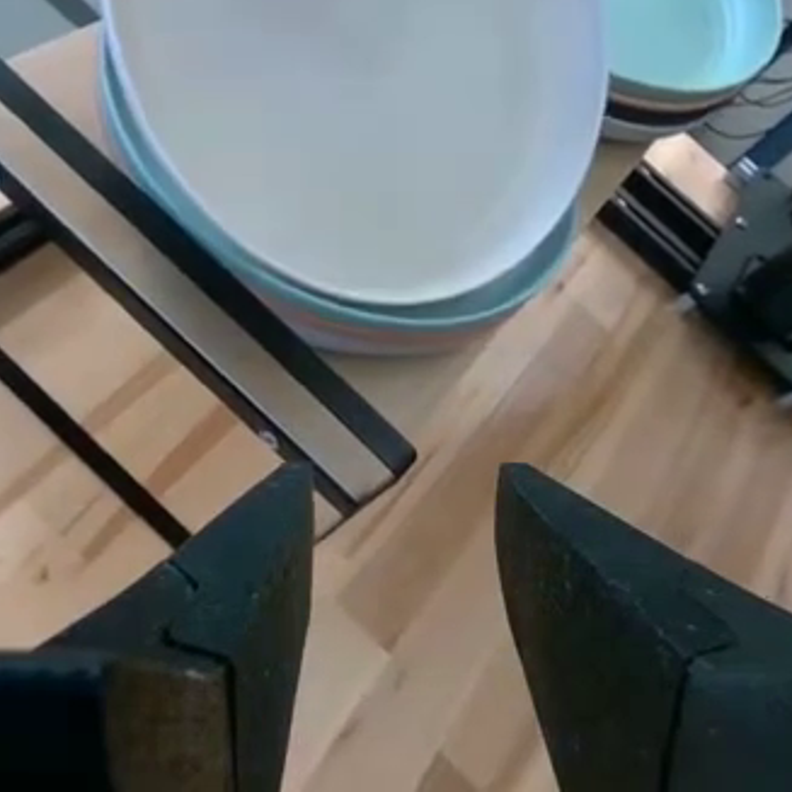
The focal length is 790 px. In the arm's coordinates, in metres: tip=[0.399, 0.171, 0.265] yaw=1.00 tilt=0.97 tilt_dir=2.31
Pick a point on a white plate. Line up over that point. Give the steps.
White plate: pixel (340, 100)
Going straight down, the gripper lands at: (133, 743)
Gap right in the image ≈ 0.019 m
Gap up in the image ≈ 0.193 m
Image right, in the arm's axes = (cos(yaw), sin(yaw)) = (cos(1.00), sin(1.00)) = (0.540, 0.841)
Image up, in the arm's axes = (-sin(yaw), cos(yaw)) = (-0.841, 0.540)
Move = gap right × image right + gap up × image up = 0.019 × (0.540, 0.841) + 0.193 × (-0.841, 0.540) = (-0.152, 0.120) m
Goal = tip + move = (0.399, 0.171) + (-0.152, 0.120) = (0.247, 0.291) m
Distance to move = √((-0.152)² + 0.120²) = 0.194 m
Lined up to begin with (within 0.02 m)? 0.194 ≥ 0.02, so no
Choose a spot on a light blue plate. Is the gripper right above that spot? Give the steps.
Light blue plate: pixel (497, 311)
Going straight down, the gripper lands at: (133, 743)
Gap right in the image ≈ 0.083 m
Gap up in the image ≈ 0.121 m
Image right, in the arm's axes = (cos(yaw), sin(yaw)) = (cos(1.00), sin(1.00)) = (0.540, 0.841)
Image up, in the arm's axes = (-sin(yaw), cos(yaw)) = (-0.841, 0.540)
Move = gap right × image right + gap up × image up = 0.083 × (0.540, 0.841) + 0.121 × (-0.841, 0.540) = (-0.057, 0.135) m
Goal = tip + move = (0.399, 0.171) + (-0.057, 0.135) = (0.342, 0.306) m
Distance to move = √((-0.057)² + 0.135²) = 0.147 m
Lined up (within 0.02 m)? 0.147 ≥ 0.02, so no
